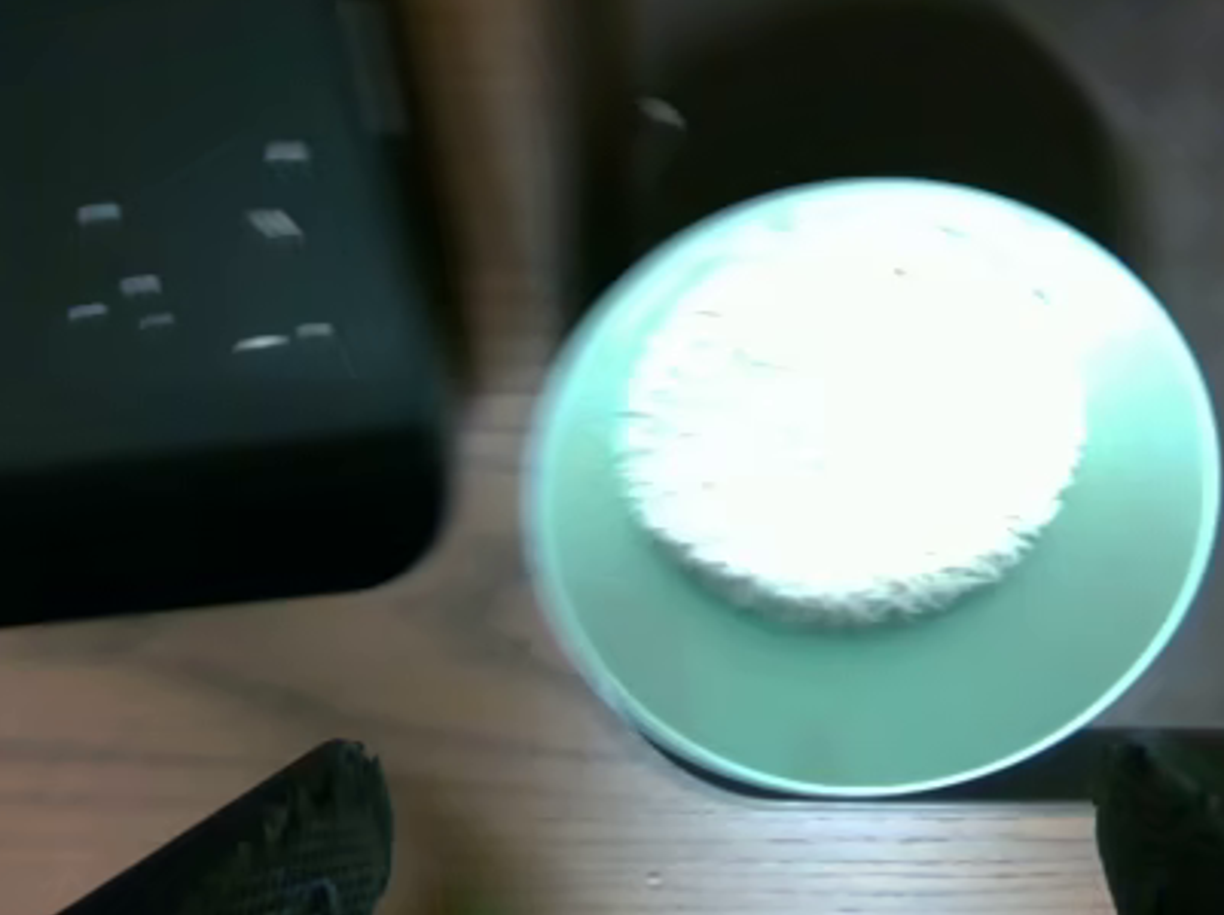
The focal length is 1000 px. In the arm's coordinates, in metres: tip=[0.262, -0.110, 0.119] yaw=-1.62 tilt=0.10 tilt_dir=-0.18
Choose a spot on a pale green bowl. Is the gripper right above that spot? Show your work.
Pale green bowl: at (880, 712)
Where the gripper would land: (724, 408)
Error right in the picture ≈ 0.034 m
Error up in the picture ≈ -0.063 m
Picture right, in the arm's axes = (cos(yaw), sin(yaw)) = (cos(-1.62), sin(-1.62)) = (-0.049, -0.999)
Picture up, in the arm's axes = (-sin(yaw), cos(yaw)) = (0.999, -0.049)
Move = error right × picture right + error up × picture up = 0.034 × (-0.049, -0.999) + (-0.063) × (0.999, -0.049) = (-0.065, -0.031) m
Goal = tip + move = (0.262, -0.110) + (-0.065, -0.031) = (0.197, -0.141) m
Distance to move = √((-0.065)² + (-0.031)²) = 0.072 m
Lined up (within 0.02 m)? 0.072 ≥ 0.02, so no
